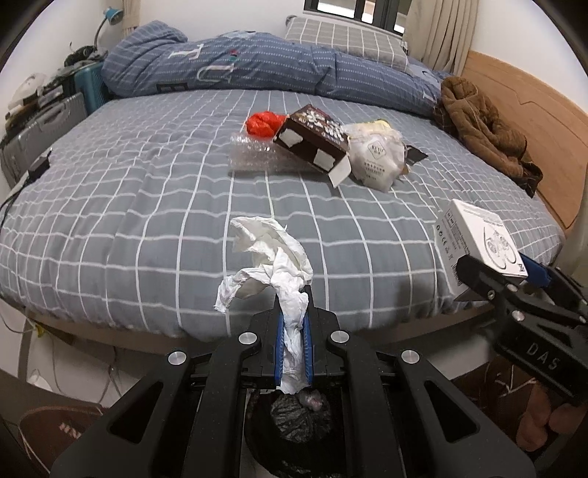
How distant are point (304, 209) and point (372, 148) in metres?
0.15

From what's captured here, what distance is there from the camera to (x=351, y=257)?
22.4cm

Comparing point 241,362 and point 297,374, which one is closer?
point 241,362

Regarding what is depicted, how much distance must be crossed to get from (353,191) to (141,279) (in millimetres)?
283

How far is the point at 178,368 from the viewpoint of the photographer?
0.06 meters

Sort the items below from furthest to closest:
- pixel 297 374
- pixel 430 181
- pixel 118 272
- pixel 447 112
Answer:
pixel 447 112
pixel 430 181
pixel 118 272
pixel 297 374

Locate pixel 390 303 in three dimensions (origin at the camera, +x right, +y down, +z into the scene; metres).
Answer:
(0.105, 0.066, 0.218)

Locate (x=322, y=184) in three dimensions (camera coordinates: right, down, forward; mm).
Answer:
(43, -80, 306)

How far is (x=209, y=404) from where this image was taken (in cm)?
4.4

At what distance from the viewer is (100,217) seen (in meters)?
0.21

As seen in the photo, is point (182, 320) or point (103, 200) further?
point (103, 200)

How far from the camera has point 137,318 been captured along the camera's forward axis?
18.8 cm

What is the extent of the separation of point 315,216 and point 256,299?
11.4 centimetres

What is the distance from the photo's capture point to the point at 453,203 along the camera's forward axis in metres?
0.14

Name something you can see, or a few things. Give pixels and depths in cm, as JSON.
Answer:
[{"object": "quilted blue duvet", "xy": [257, 63], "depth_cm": 64.6}, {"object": "bed", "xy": [129, 191], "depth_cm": 25.0}, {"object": "brown carton", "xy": [312, 142], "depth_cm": 27.0}, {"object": "white pouch", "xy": [375, 158], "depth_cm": 29.8}]

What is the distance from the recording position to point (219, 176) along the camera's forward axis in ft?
0.96

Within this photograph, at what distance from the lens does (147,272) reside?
0.19m

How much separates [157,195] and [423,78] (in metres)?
1.24
